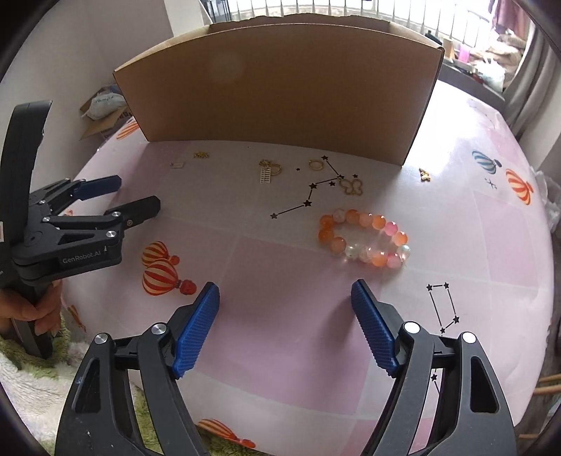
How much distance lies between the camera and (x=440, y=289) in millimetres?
117

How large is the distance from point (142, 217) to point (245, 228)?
8.1cm

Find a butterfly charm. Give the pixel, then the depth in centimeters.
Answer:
(424, 174), 16.5 centimeters

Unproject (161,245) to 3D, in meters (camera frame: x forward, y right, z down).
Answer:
(0.144, -0.097, 0.013)

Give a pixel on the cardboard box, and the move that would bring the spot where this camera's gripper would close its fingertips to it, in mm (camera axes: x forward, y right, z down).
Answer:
(280, 91), offset (16, -7, -145)

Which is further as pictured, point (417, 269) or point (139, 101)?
point (139, 101)

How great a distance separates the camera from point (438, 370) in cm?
9.0

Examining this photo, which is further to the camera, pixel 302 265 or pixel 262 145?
pixel 262 145

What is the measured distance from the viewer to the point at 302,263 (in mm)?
133

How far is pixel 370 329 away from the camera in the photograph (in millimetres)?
85

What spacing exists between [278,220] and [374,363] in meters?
0.114

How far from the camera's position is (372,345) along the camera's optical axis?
8.0cm

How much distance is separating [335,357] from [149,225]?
0.556 feet

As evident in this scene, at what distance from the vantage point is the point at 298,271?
0.131 metres

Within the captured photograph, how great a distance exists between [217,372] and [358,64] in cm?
21.6

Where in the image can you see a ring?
(316, 163)

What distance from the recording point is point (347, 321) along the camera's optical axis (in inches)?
4.49

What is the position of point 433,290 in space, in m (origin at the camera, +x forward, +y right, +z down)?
(0.117, 0.099, 0.042)

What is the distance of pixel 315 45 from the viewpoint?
0.103 m

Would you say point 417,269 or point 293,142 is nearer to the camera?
point 417,269
